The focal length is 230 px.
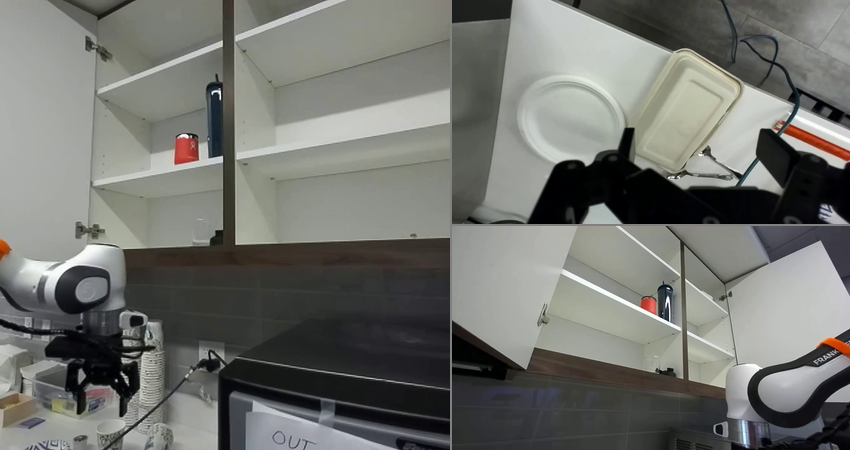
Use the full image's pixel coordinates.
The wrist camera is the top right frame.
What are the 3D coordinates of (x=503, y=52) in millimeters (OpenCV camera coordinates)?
(-283, -115, 434)

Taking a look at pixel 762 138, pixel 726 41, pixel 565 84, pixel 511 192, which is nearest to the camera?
pixel 762 138

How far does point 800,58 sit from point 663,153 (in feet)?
4.117

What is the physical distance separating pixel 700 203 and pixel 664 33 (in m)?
1.280

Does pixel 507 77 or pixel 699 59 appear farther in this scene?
pixel 507 77

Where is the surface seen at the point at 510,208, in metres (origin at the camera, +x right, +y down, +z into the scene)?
(-0.380, 0.257, 0.610)

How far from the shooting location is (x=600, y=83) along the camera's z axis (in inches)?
18.27

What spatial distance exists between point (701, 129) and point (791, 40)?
3.824 feet

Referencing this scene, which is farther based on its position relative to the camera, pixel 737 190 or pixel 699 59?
pixel 699 59

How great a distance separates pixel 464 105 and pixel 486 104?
4.8 cm

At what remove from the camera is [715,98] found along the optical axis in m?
0.401

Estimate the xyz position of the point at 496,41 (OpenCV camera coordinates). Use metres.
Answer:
(-0.278, -0.126, 0.405)

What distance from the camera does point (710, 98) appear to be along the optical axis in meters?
0.401

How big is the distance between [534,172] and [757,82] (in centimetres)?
125.9

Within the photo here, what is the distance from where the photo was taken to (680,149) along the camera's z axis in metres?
0.444

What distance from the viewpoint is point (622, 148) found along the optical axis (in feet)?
0.422

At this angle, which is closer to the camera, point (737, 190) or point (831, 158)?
point (737, 190)

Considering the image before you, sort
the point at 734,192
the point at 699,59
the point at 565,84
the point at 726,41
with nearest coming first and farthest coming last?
the point at 734,192
the point at 699,59
the point at 565,84
the point at 726,41

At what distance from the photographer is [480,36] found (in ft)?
1.210

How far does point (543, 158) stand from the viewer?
1.696 ft

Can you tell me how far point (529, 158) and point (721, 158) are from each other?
0.455m

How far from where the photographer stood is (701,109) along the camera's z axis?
1.343ft

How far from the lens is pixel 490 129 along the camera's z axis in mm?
499
